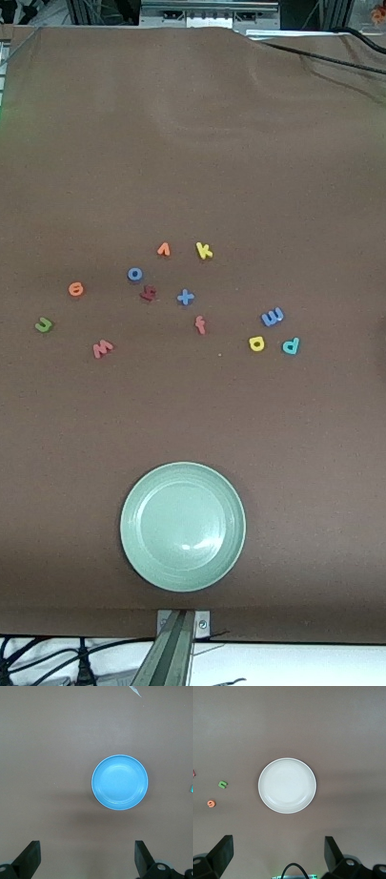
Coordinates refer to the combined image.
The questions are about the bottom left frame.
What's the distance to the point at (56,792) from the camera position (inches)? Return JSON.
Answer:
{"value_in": 23.7}
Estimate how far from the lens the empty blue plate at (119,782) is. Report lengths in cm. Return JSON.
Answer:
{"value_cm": 57.7}
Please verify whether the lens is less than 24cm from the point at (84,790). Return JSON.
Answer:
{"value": false}
